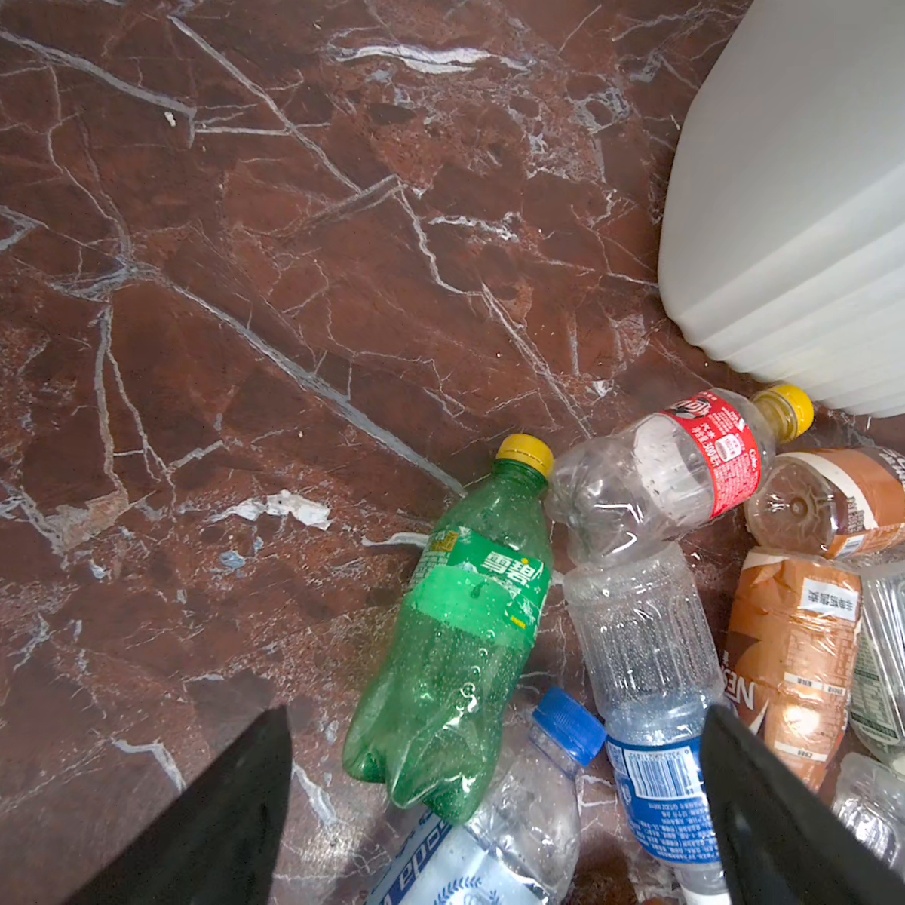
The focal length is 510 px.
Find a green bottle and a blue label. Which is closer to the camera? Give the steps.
Green bottle: pixel (424, 737), depth ≈ 19.5 cm
Blue label: pixel (660, 774), depth ≈ 22.1 cm
Comparison: 19.5 < 22.1
Answer: green bottle
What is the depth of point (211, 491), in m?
0.250
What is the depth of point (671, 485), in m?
0.242
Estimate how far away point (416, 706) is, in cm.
19.7
